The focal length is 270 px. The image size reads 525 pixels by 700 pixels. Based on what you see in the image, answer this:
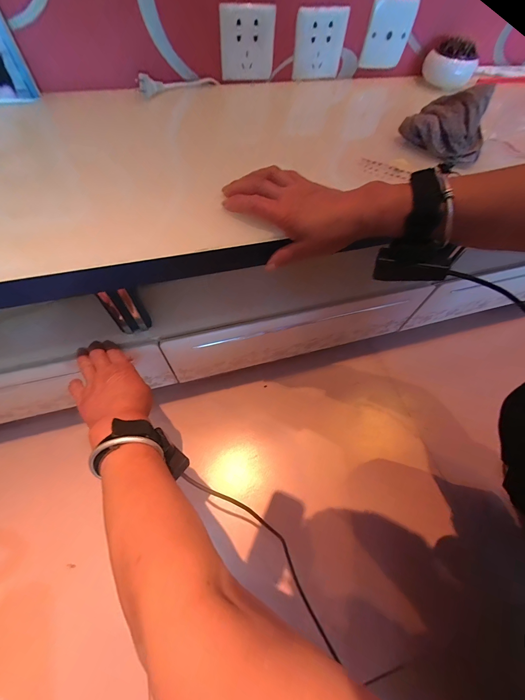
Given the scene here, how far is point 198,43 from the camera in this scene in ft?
1.523

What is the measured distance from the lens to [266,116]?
1.780 ft

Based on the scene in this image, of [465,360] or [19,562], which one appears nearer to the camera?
[19,562]

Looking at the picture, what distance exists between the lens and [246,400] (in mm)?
617

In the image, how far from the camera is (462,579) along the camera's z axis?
485 millimetres

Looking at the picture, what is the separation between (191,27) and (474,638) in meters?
1.111

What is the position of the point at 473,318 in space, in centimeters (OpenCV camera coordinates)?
(54.5, -8.1, 71.0)

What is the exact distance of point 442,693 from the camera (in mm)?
421

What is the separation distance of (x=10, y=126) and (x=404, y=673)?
42.02 inches

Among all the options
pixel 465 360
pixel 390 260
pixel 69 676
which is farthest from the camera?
pixel 465 360

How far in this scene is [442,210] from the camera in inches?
9.63

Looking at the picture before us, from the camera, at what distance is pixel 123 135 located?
490 millimetres

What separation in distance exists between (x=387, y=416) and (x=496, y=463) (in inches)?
8.73

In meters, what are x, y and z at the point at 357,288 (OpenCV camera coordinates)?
(0.157, -0.103, 0.456)

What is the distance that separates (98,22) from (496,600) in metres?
1.099

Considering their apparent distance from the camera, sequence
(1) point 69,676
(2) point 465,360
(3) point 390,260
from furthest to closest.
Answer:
(2) point 465,360 → (1) point 69,676 → (3) point 390,260

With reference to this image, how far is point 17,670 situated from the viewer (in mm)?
417

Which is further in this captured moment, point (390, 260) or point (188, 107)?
point (188, 107)

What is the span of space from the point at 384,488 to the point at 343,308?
37.4cm

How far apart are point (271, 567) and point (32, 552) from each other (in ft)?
1.385

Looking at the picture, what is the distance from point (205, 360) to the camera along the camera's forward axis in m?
0.515

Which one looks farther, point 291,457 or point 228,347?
point 291,457

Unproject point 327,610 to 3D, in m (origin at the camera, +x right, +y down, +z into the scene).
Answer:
(0.109, 0.435, 0.458)
